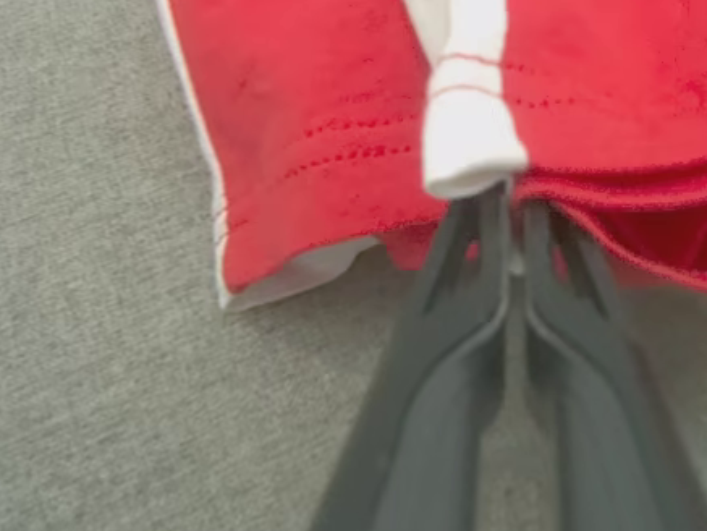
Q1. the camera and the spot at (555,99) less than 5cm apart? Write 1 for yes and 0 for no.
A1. 0

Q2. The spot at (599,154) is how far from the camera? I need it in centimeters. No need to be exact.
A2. 9cm

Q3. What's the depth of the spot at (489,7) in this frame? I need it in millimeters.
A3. 98mm

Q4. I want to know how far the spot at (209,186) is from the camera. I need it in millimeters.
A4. 176mm

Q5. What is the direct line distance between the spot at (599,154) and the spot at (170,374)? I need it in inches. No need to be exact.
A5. 4in

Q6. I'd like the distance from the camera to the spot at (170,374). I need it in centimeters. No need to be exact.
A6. 16cm

